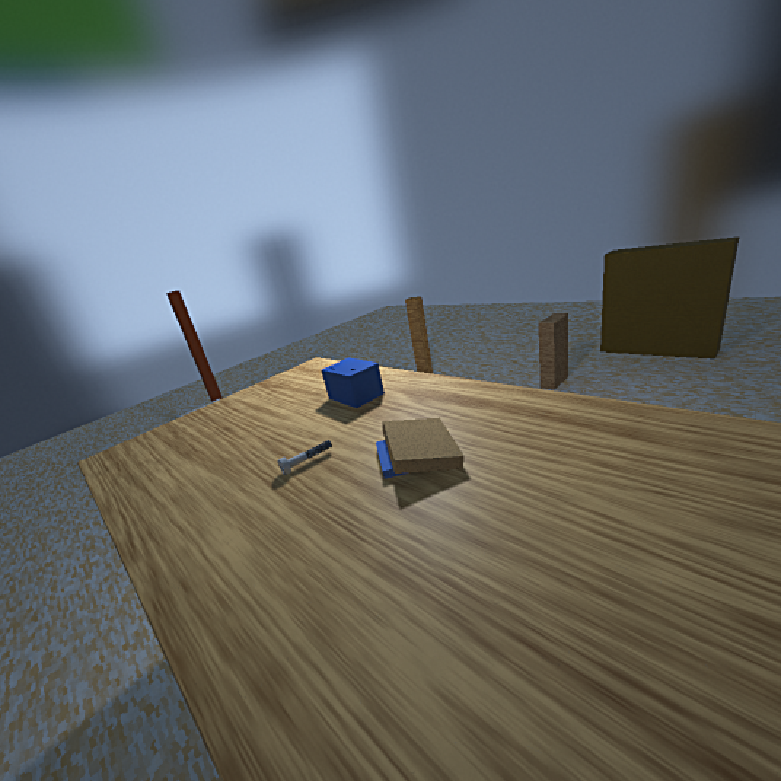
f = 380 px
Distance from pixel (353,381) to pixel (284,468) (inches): 10.9 in
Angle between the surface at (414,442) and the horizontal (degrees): 11 degrees
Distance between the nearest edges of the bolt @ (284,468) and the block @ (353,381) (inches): 6.8 in
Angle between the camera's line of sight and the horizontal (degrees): 22 degrees
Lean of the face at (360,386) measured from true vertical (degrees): 1 degree
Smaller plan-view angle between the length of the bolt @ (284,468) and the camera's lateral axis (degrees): 36 degrees
